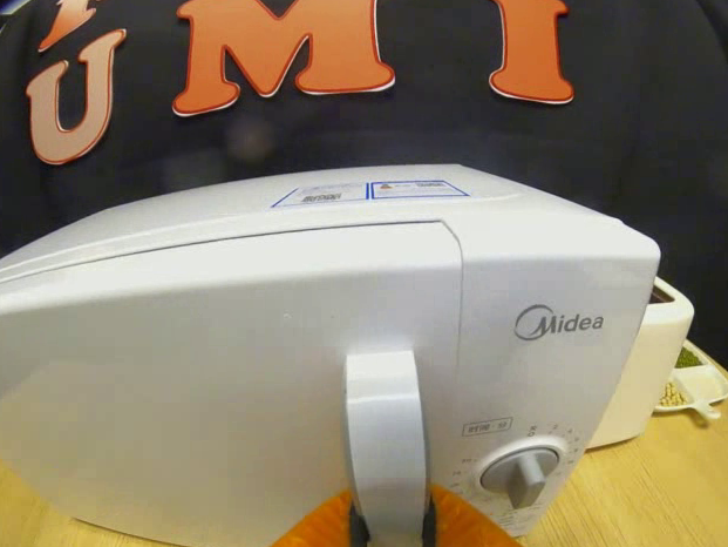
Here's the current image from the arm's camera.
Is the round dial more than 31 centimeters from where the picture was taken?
no

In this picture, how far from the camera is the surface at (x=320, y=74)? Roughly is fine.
51 centimeters

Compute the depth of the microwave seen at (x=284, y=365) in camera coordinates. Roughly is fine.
12 centimeters

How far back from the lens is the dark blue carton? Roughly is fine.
no dark blue carton in this image

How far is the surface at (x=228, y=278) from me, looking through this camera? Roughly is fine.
10 centimeters

